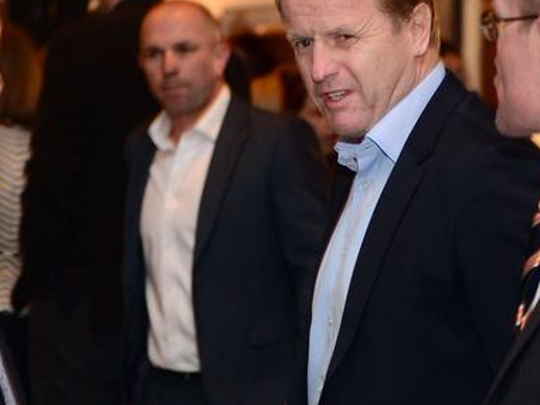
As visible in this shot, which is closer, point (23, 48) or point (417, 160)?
point (417, 160)

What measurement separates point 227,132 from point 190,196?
197mm

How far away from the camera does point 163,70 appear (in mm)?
4043

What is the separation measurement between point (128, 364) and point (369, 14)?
1.83 meters

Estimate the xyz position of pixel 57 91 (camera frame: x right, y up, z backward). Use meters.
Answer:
(-0.65, 0.34, -4.49)

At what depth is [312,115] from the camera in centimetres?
538

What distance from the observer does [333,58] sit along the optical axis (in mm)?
2385

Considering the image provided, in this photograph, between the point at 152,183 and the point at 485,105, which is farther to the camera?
the point at 152,183

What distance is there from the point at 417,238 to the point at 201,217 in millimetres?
1618

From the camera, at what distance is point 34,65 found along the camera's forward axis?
476cm

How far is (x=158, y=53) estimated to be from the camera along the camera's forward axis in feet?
13.5

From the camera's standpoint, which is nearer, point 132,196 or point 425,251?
point 425,251

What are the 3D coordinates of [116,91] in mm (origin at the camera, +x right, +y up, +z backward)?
(-475, 346, -4582)

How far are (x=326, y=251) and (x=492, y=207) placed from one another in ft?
1.08

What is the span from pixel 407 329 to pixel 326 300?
0.20 metres

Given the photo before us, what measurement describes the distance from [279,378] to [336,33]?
1604 mm

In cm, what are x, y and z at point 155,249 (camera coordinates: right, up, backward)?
(-31, -13, -396)

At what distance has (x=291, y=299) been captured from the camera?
3.84 metres

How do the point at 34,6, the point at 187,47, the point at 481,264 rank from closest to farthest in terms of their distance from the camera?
1. the point at 481,264
2. the point at 187,47
3. the point at 34,6

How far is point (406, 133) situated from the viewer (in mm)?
2387

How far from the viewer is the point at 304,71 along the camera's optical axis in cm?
245

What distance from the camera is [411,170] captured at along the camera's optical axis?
2.31 m

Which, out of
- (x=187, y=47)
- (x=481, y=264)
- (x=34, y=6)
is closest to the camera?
(x=481, y=264)
